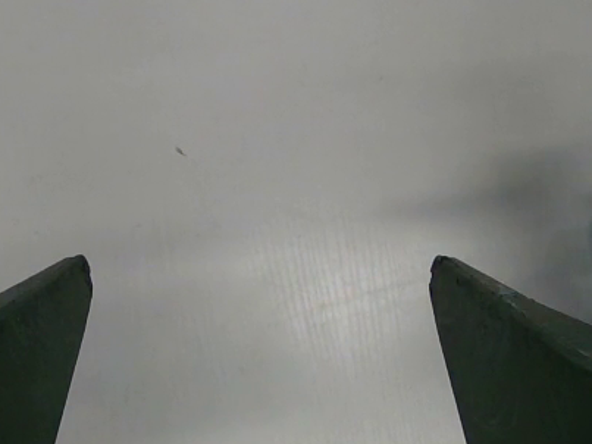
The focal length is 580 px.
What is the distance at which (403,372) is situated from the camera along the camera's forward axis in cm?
34.6

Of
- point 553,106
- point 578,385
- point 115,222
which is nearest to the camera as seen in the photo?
point 578,385

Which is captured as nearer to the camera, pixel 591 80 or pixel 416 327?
pixel 416 327

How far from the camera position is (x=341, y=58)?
1.207ft

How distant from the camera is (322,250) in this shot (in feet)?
1.146

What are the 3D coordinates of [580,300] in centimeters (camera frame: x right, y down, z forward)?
(17.7, 4.9, 36.7)

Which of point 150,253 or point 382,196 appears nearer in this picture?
point 150,253

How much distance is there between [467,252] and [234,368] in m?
0.158

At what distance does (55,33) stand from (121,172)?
9.8 cm

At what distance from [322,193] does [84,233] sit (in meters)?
0.144

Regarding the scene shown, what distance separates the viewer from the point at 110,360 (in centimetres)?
32.4

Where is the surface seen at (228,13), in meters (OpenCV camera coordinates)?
(-0.043, -0.133, 0.362)

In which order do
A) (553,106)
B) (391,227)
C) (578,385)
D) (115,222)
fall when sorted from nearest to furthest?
(578,385) < (115,222) < (391,227) < (553,106)

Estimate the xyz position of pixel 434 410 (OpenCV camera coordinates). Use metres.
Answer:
(0.081, 0.111, 0.345)

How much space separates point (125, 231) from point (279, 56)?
0.145 meters

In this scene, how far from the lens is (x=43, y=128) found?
0.336 meters

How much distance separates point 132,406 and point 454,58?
0.961 ft

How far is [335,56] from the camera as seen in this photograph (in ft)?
1.206

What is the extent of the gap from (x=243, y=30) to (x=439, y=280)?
0.265 m

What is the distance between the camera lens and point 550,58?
0.388m

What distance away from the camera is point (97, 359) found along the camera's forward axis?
1.061ft

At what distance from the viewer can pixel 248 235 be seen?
34.5cm

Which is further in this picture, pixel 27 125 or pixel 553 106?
pixel 553 106
